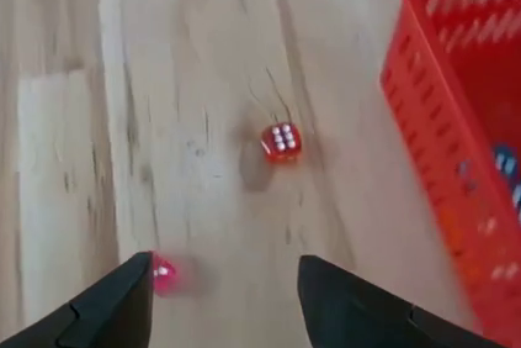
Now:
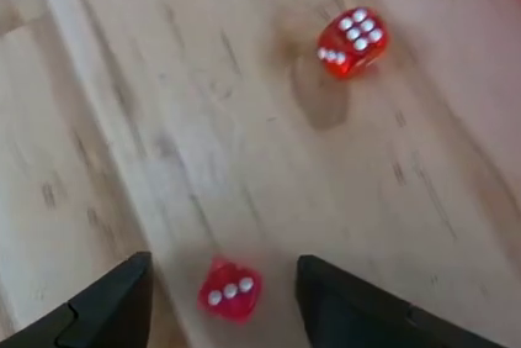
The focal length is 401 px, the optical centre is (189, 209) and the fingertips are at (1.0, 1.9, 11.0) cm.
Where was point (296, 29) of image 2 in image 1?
[256, 121]
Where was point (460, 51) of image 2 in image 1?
[353, 166]
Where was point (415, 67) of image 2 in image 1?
[322, 168]
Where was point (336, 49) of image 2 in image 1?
[268, 144]
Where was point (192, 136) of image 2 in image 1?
[166, 173]
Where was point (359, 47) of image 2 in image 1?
[280, 147]
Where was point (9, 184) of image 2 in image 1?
[44, 168]
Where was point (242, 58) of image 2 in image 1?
[213, 132]
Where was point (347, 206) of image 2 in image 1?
[249, 245]
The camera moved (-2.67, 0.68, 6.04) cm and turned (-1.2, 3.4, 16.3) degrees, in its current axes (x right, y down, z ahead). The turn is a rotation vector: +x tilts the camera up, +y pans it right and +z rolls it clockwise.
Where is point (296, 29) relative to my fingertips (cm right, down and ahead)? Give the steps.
Same point in image 1: (256, 121)
Lens distortion: small
Corrected for the turn = (256, 121) rotated by (1.2, -3.4, -16.3) degrees = (204, 101)
Shift in x = 204 - 296 = -92 px
Pixels from centre = 204 - 189 = 15 px
Depth = (focal length · move right - pixels from centre · move ahead) / shift = (401 · (-2.67) - 15 · 6.04) / (-92) = (-1070.67 - 90.6) / (-92) = -1161.27 / (-92) = 12.6 cm
Right of the camera = (x - centre x) · depth / focal length = (296 - 189) · 12.6 / 401 = 3.4 cm
Down from the camera = (y - centre y) · depth / focal length = (29 - 209) · 12.6 / 401 = -5.7 cm
From the fingertips = (right, down, depth) - fingertips = (3.4, -5.7, 12.6) - (1.0, 1.9, 11.0) = (2.4, -7.6, 1.6) cm
Between the fingers? no
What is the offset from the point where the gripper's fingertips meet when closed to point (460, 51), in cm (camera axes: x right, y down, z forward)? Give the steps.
Same point in image 1: (353, 166)
Lens distortion: small
Corrected for the turn = (353, 166) rotated by (1.2, -3.4, -16.3) degrees = (307, 118)
Shift in x = 307 - 460 = -153 px
Pixels from centre = 307 - 189 = 118 px
Depth = (focal length · move right - pixels from centre · move ahead) / shift = (401 · (-2.67) - 118 · 6.04) / (-153) = (-1070.67 - 712.72) / (-153) = -1783.39 / (-153) = 11.7 cm
Right of the camera = (x - centre x) · depth / focal length = (460 - 189) · 11.7 / 401 = 7.9 cm
Down from the camera = (y - centre y) · depth / focal length = (51 - 209) · 11.7 / 401 = -4.6 cm
From the fingertips = (right, down, depth) - fingertips = (7.9, -4.6, 11.7) - (1.0, 1.9, 11.0) = (6.9, -6.5, 0.7) cm
Between the fingers? no
